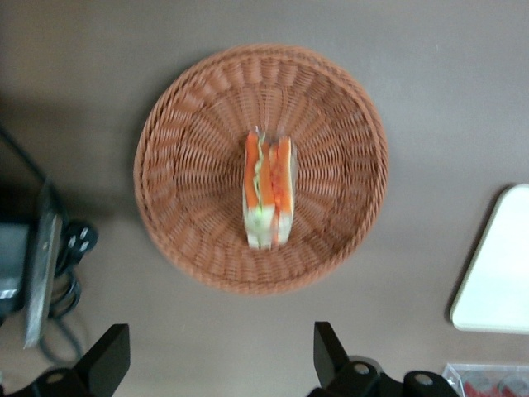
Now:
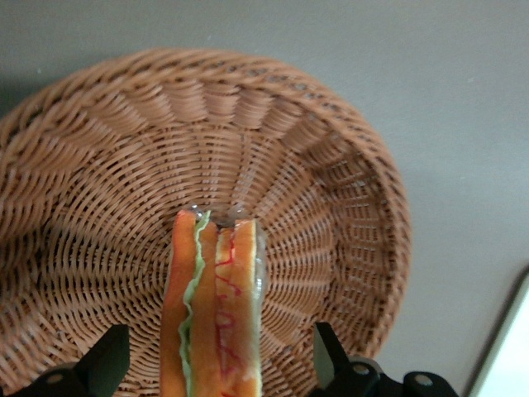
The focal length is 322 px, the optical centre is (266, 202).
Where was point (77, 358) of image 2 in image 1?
[193, 223]
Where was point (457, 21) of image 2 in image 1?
[423, 8]
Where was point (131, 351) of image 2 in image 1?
[222, 222]
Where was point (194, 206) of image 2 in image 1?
[256, 130]
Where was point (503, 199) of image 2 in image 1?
[474, 133]
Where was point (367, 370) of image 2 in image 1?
on the gripper
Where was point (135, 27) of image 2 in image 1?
[223, 33]
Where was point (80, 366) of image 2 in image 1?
on the gripper
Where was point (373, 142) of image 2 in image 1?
[358, 89]
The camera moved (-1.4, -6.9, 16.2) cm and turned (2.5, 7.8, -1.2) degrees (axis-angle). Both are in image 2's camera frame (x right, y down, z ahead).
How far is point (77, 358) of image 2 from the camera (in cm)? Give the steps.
In image 1: (193, 223)
Lens distortion: small
Corrected for the turn = (193, 223) rotated by (-2.5, -7.8, 1.2) degrees = (144, 236)
Shift in y = 236 - 358 = -122 px
Pixels from centre = 236 - 202 = 34 px
Depth = (focal length * move down - pixels from centre * move ahead) / shift = (322 * (-6.9) - 34 * 16.2) / (-122) = (-2221.8 - 550.8) / (-122) = -2772.6 / (-122) = 22.7 cm
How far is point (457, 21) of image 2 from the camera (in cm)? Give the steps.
In image 1: (423, 8)
Lens distortion: small
Corrected for the turn = (423, 8) rotated by (-2.5, -7.8, 1.2) degrees = (372, 39)
Shift in x = 372 - 457 = -85 px
Pixels from centre = 372 - 266 = 106 px
Depth = (focal length * move right - pixels from centre * move ahead) / shift = (322 * (-1.4) - 106 * 16.2) / (-85) = (-450.8 - 1717.2) / (-85) = -2168 / (-85) = 25.5 cm
